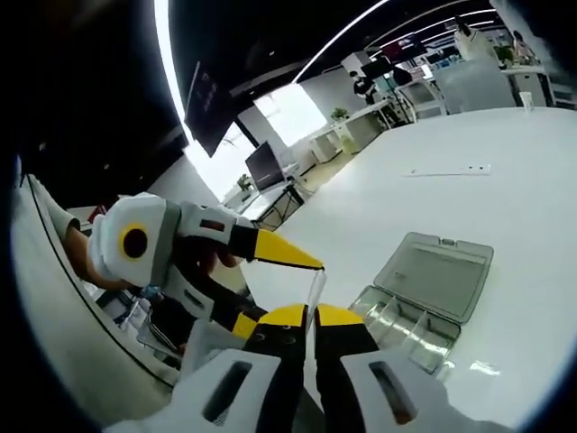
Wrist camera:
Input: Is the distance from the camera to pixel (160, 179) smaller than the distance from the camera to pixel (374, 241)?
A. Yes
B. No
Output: B. No
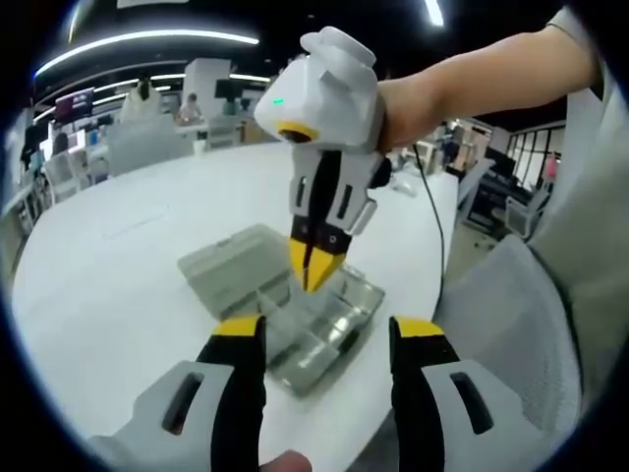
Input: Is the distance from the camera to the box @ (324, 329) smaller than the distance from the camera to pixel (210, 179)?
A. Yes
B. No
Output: A. Yes
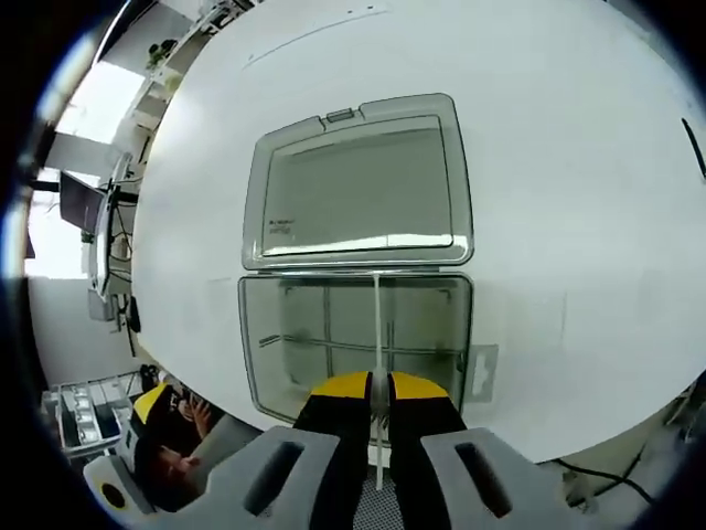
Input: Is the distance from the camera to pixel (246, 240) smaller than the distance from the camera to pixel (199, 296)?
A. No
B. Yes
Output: B. Yes
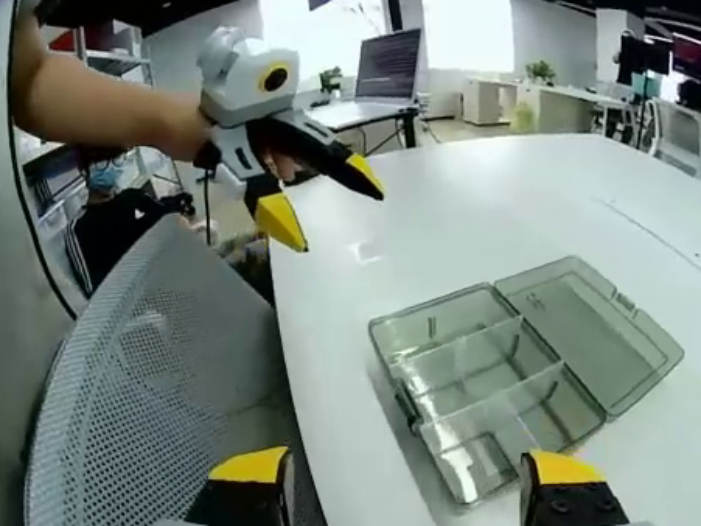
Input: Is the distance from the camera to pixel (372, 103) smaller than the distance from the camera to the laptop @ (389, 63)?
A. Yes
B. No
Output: B. No
